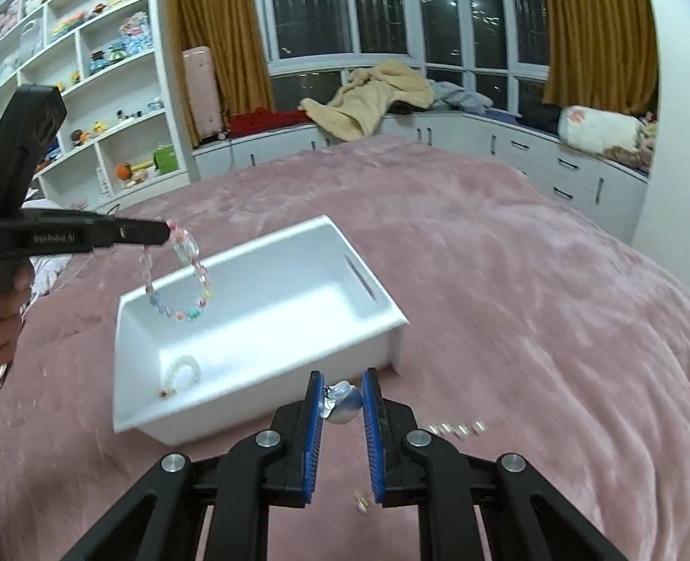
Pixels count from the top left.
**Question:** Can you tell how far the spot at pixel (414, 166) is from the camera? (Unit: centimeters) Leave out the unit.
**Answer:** 69.0

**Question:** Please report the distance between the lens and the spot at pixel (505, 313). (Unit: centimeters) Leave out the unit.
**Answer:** 36.8

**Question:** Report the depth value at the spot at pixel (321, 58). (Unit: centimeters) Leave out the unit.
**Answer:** 184.2

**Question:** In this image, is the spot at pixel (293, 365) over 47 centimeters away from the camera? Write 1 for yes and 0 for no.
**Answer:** 0

